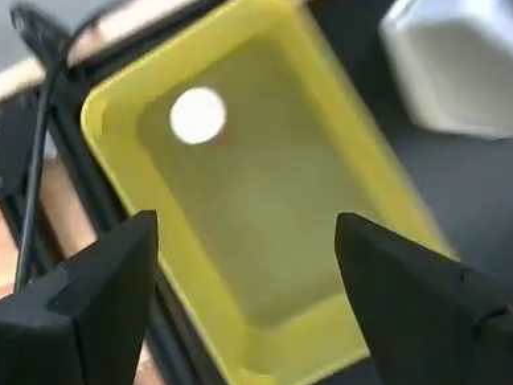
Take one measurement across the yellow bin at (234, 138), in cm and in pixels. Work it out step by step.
True size ≈ 20.3 cm
Opposite edges: (173, 38), (363, 356)
Size in the image = sqrt((363 - 173)^2 + (356 - 38)^2) = 370 px
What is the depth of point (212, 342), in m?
0.246
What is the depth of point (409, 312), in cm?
7.3
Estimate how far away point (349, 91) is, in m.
0.297
